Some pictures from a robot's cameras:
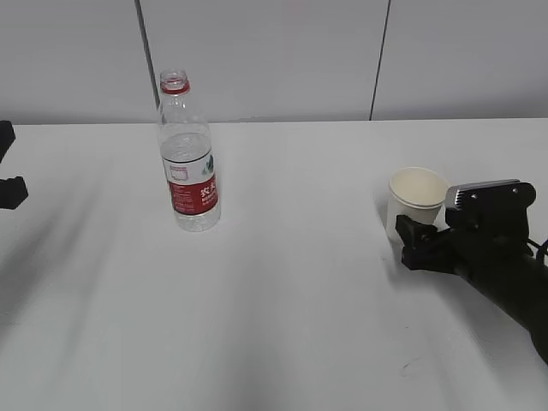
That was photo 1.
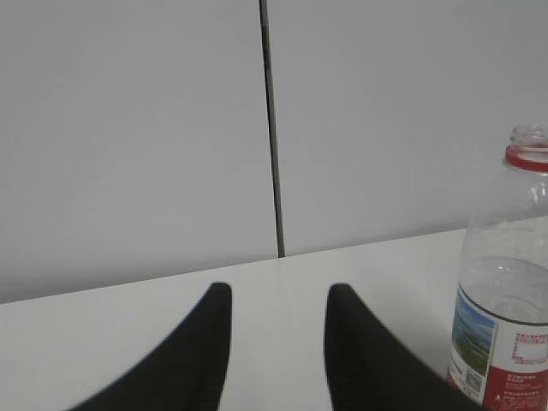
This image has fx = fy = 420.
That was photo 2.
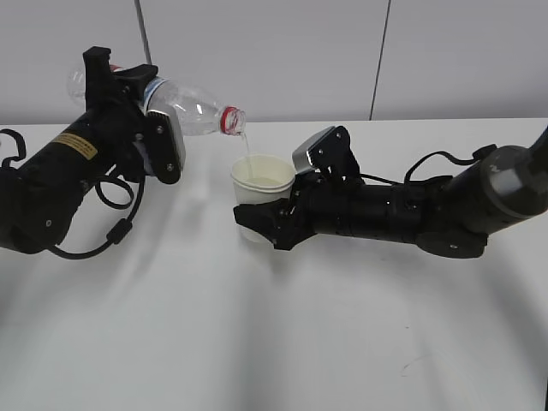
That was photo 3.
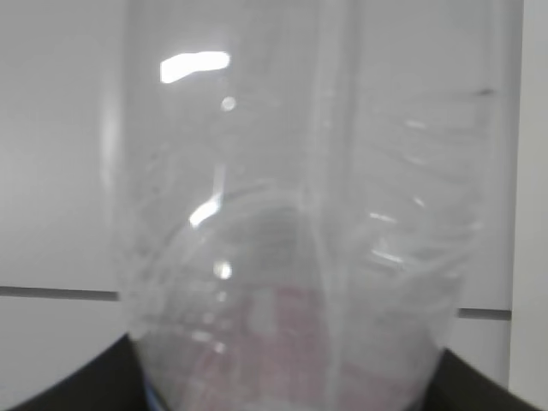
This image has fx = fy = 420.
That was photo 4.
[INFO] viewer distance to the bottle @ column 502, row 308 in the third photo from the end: 23.1 centimetres
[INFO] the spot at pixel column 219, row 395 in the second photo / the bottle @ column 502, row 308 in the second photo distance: 18.9 centimetres
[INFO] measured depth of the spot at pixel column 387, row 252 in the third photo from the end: 51.7 centimetres
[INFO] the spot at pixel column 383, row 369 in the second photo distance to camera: 7.7 centimetres
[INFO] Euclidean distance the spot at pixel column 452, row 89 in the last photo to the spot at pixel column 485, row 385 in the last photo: 32.7 centimetres
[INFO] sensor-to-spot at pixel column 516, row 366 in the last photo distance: 31.8 centimetres
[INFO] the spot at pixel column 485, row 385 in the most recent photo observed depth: 7.3 centimetres
